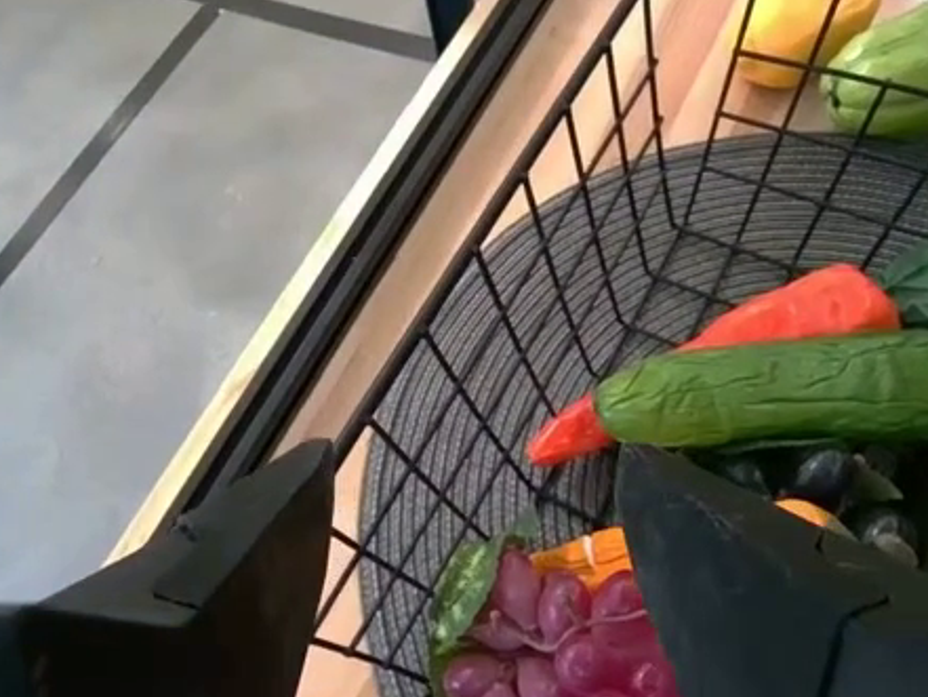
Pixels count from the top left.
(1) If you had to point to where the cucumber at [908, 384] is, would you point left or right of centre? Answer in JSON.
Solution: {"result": "right"}
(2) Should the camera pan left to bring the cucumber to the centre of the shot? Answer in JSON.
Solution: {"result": "no"}
